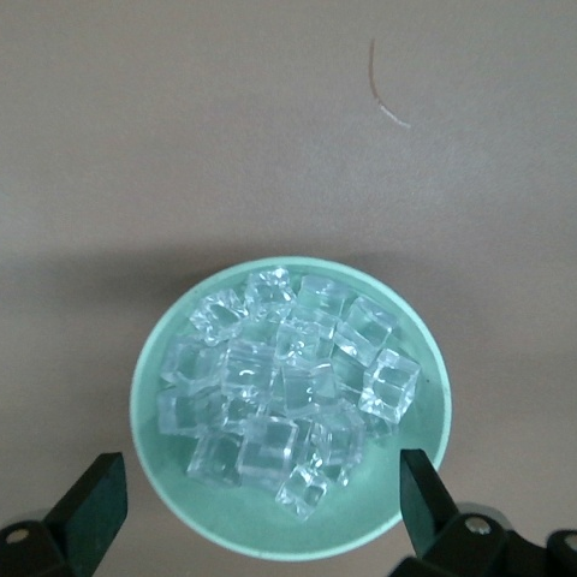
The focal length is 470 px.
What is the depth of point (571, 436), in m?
0.251
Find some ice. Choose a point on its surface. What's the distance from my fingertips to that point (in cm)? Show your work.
Where the fingertips would meet: at (263, 459), depth ≈ 16.4 cm
Ice: at (391, 378), depth ≈ 21.1 cm
Ahead = object depth - fingertip depth = 21.1 - 16.4 = 4.7 cm
Right of the fingertips ≈ 5.5 cm
Down from the fingertips ≈ -2.0 cm
Total distance = √(ahead² + right² + down²) = √(4.7² + 5.5² + (-2.0)²) = 7.5 cm
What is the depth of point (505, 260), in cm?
23.7
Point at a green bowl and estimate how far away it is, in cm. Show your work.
Position in the image: (241, 519)
Opposite edges: (198, 531), (379, 282)
Size in the image = √((379 - 198)² + (531 - 282)²) = 308 px
Real size ≈ 13.5 cm
Distance from the camera = focal length · real size / size in the image = 470 · 13.5 / 308 = 20.6 cm
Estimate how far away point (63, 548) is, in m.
0.110
